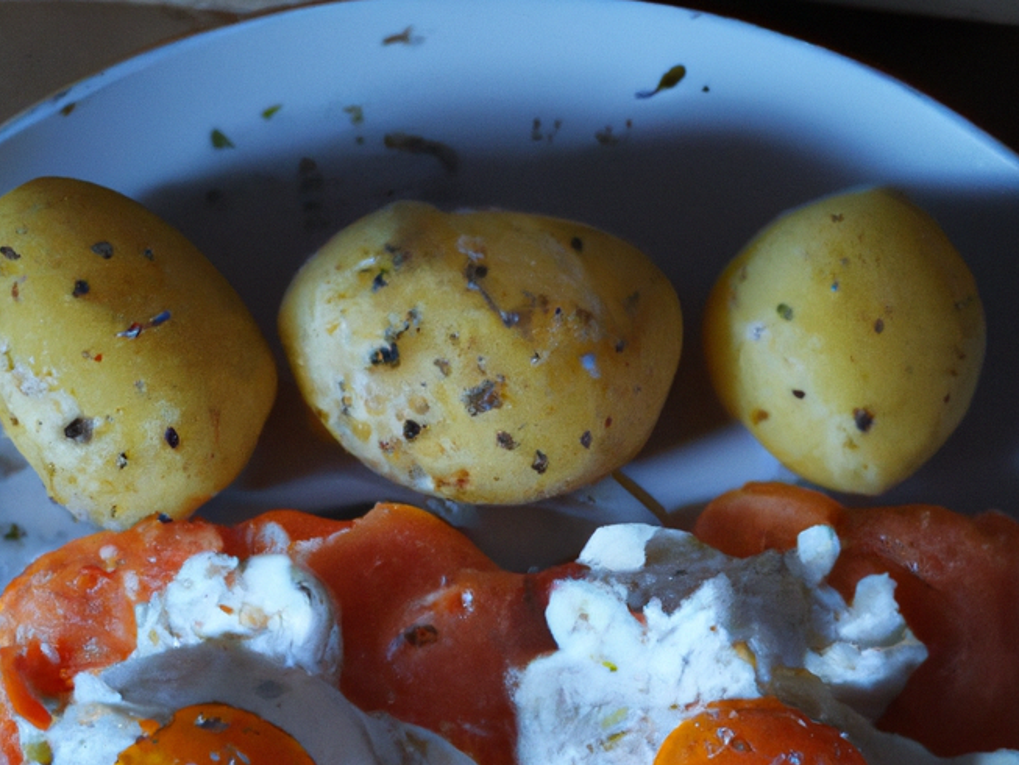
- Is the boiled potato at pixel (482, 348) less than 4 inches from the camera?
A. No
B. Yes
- A
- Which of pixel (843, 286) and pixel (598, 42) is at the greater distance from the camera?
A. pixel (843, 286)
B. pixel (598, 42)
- B
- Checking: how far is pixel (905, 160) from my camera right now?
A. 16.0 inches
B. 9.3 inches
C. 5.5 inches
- B
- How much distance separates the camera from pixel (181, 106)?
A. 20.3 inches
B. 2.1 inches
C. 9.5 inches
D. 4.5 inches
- C
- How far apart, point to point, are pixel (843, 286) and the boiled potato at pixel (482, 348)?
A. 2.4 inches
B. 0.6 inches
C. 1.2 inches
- A
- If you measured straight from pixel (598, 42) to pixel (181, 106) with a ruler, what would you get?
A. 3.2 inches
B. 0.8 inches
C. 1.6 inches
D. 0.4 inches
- A
